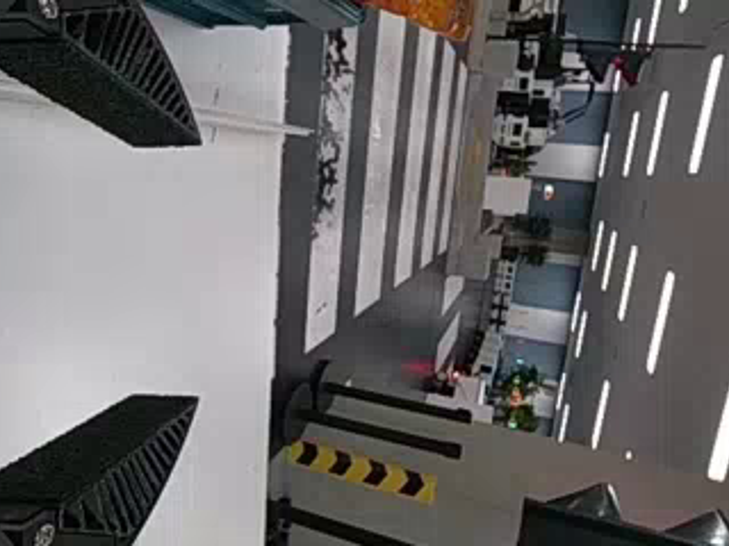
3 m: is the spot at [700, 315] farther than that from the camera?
yes
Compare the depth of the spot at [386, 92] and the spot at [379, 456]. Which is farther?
the spot at [386, 92]
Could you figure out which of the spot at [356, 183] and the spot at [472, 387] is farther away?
the spot at [472, 387]
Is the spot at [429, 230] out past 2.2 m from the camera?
yes
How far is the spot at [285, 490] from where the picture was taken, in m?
around 2.64 m
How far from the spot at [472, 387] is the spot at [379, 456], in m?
around 4.51 m
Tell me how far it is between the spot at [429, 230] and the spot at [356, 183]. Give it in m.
around 2.29 m
